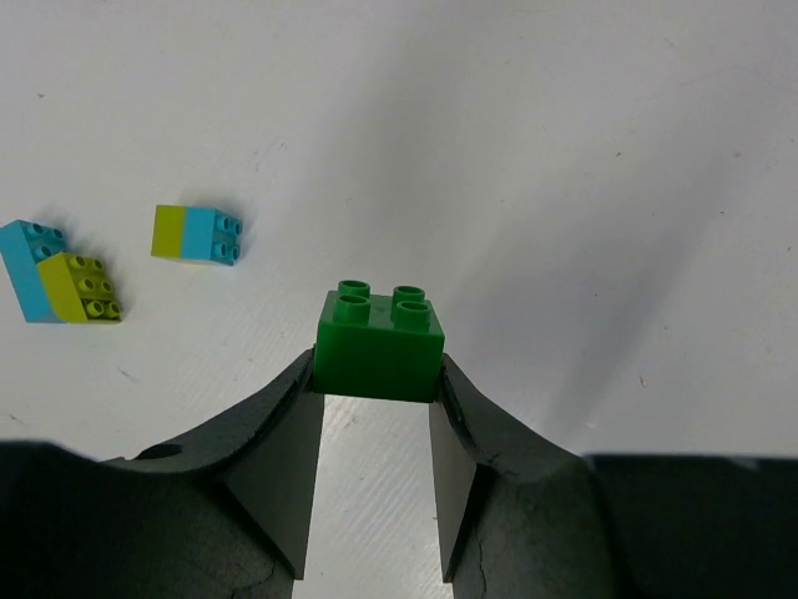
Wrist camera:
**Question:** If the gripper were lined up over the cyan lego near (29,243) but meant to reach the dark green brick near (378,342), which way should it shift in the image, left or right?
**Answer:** right

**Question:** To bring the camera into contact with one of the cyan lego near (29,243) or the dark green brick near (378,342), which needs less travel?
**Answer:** the dark green brick

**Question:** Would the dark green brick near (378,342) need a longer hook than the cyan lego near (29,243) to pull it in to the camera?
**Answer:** no

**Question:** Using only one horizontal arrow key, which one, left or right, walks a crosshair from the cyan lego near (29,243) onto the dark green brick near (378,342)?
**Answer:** right

